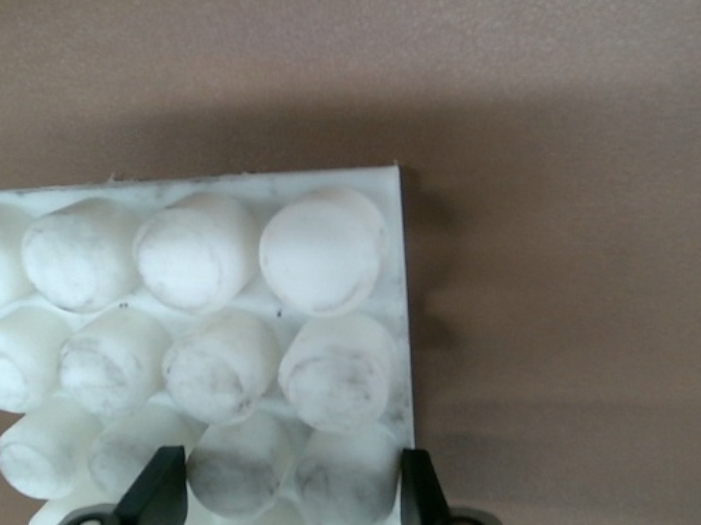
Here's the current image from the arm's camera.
What's the camera's distance to point column 242, row 232 (m)?
=> 0.130 metres
Can you tell how far point column 196, row 493 is from the camera (m)?
=> 0.151 metres
camera to point column 443, row 413 distance pls
Report lengths in m.
=> 0.153 metres
Please estimate how far point column 275, row 520 lies from point column 443, row 413. Report lengths in m.
=> 0.059 metres
